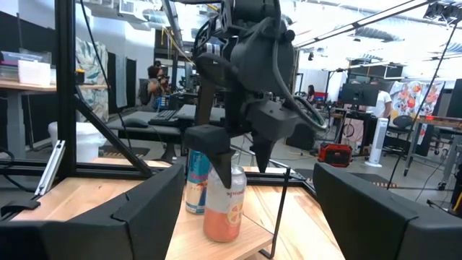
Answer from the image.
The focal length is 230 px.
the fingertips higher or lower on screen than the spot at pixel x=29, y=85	lower
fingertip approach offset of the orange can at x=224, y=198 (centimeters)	22
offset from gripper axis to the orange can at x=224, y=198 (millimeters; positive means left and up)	(+19, -181)
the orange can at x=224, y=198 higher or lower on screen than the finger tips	lower
